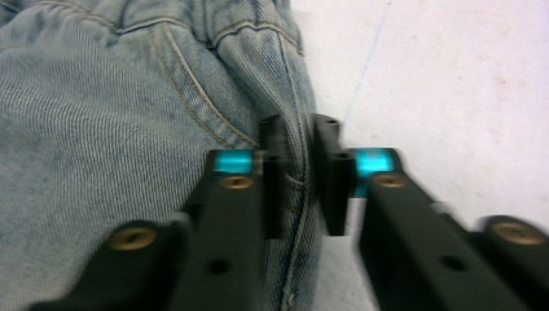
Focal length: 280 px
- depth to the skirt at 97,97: 114 millimetres
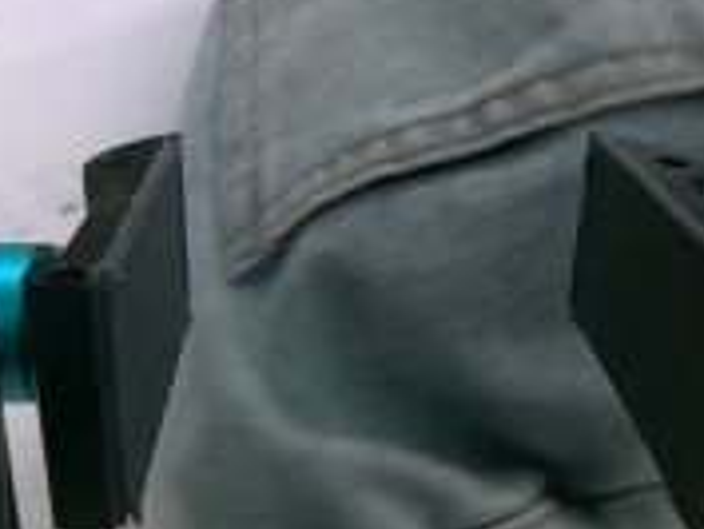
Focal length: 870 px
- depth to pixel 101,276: 76 millimetres
